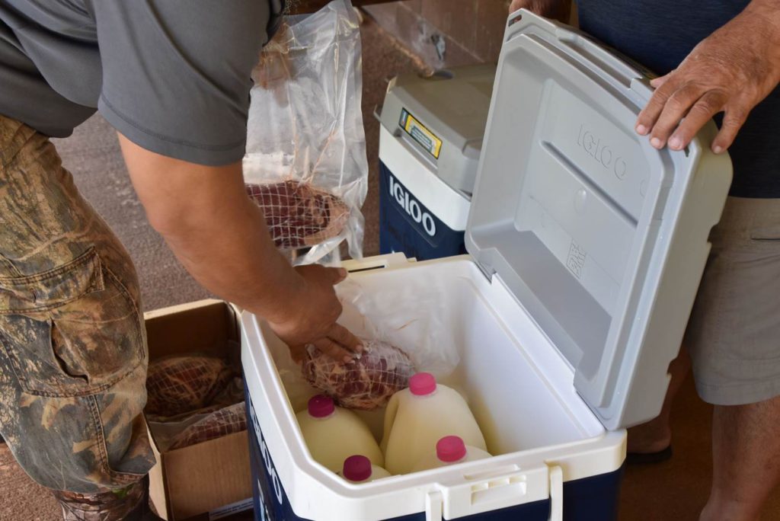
[request] i need the depth for the blue cooler located at (430, 159)
Measure in m. Number only.
[reply] 2.31
[request] How far is the plastic jug located at (424, 423) from where the picture was taken? Measure in m. Number only.
[reply] 1.94
[request] the camera and the white cooler lid less than 3m apart?
[reply] Yes
[request] What is the true 3D distance from the white cooler lid located at (581, 206) to the clear plastic bag located at (403, 321)? Measure in m. Number only.
[reply] 0.39
[request] Would the shoe located at (649, 457) be farther from the viewpoint than the surface at (349, 184)?
[reply] Yes
[request] Estimate the camera's range to the wrapped meat located at (359, 375). Measure in m. Number only.
[reply] 1.98
[request] How far away from the viewer does the clear plastic bag located at (403, 321) sit? Measure in m. Number only.
[reply] 2.09
[request] depth check: the surface at (356, 170) beyond the surface at (570, 427)?
[reply] Yes
